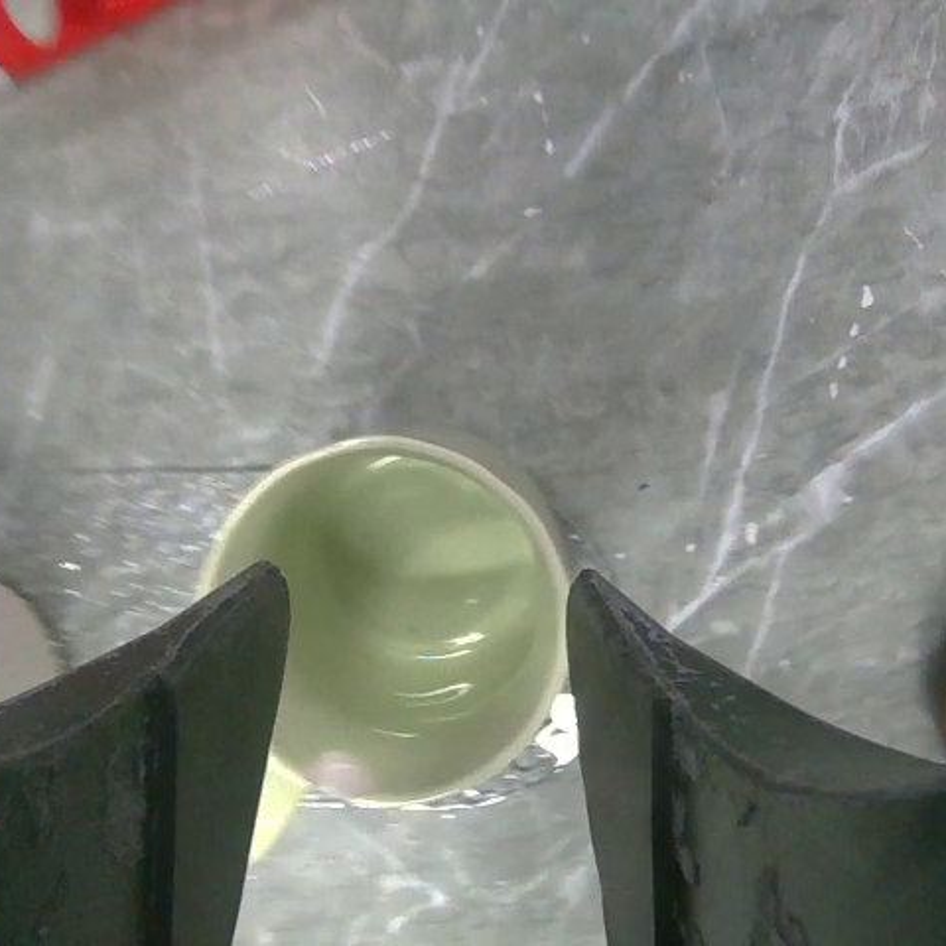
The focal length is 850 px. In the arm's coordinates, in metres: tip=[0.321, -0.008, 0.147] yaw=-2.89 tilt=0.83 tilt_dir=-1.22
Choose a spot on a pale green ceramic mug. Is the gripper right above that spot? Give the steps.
Pale green ceramic mug: pixel (401, 523)
Spot straight below the gripper: (476, 515)
Offset right in the image ≈ -0.022 m
Offset up in the image ≈ -0.003 m
Image right, in the arm's axes = (cos(yaw), sin(yaw)) = (cos(-2.89), sin(-2.89)) = (-0.969, -0.249)
Image up, in the arm's axes = (-sin(yaw), cos(yaw)) = (0.249, -0.969)
Move = offset right × image right + offset up × image up = -0.022 × (-0.969, -0.249) + (-0.003) × (0.249, -0.969) = (0.021, 0.008) m
Goal = tip + move = (0.321, -0.008) + (0.021, 0.008) = (0.342, 0.000) m
Length of the move = √(0.021² + 0.008²) = 0.022 m
Lined up (within 0.02 m)? 0.022 ≥ 0.02, so no
